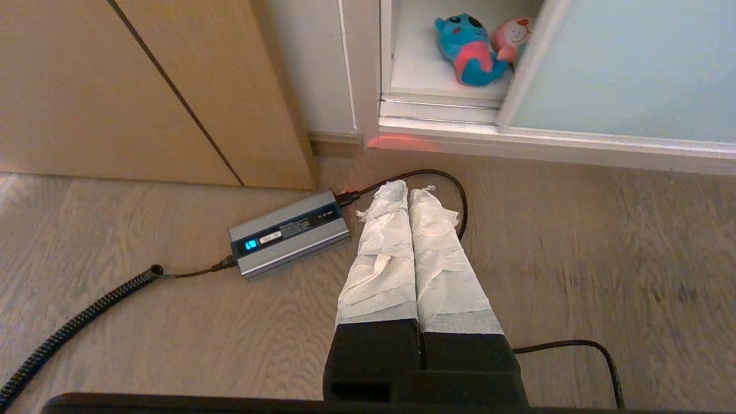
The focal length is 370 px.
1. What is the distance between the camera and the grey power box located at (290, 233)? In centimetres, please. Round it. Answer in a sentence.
The grey power box located at (290, 233) has a depth from the camera of 73 centimetres.
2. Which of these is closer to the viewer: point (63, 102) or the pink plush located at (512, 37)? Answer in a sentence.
Comparing point (63, 102) and the pink plush located at (512, 37), the smaller distance from the camera belongs to point (63, 102).
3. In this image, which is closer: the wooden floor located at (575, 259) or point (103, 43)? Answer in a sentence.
Between point (103, 43) and the wooden floor located at (575, 259), the nearer to the camera turns out to be point (103, 43).
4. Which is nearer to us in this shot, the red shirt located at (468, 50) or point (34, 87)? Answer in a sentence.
Between the red shirt located at (468, 50) and point (34, 87), the one that comes first in depth is point (34, 87).
